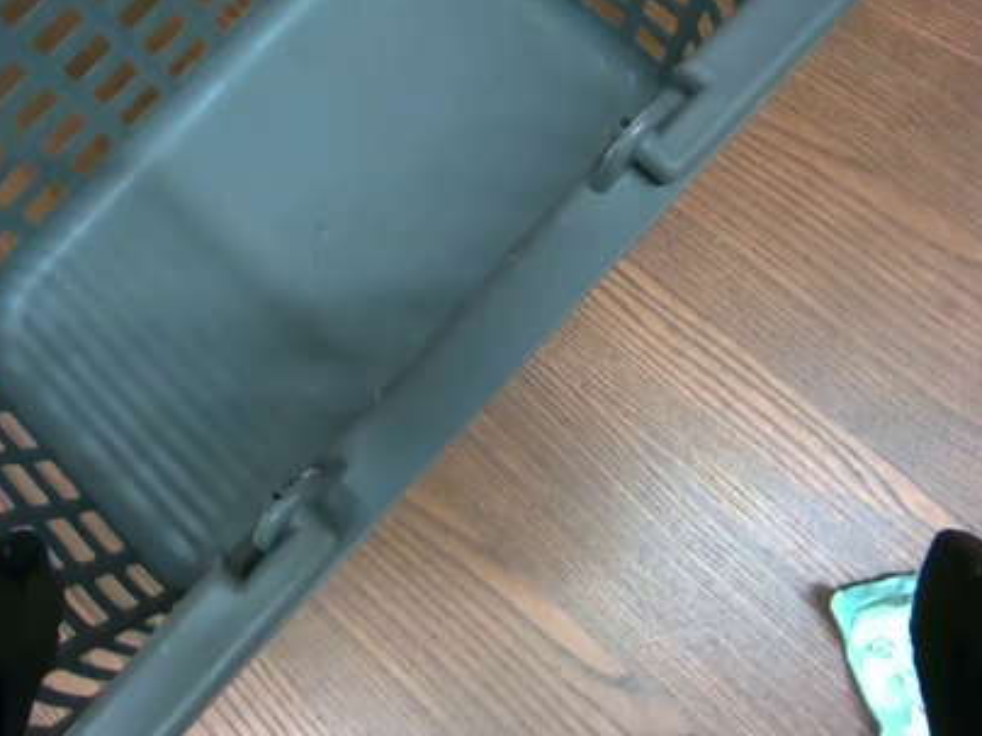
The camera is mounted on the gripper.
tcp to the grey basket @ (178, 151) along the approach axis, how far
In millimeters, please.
370 millimeters from the fingertips.
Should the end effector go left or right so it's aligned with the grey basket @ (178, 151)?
From what I can see, left.
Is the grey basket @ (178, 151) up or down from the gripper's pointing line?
Shift down.
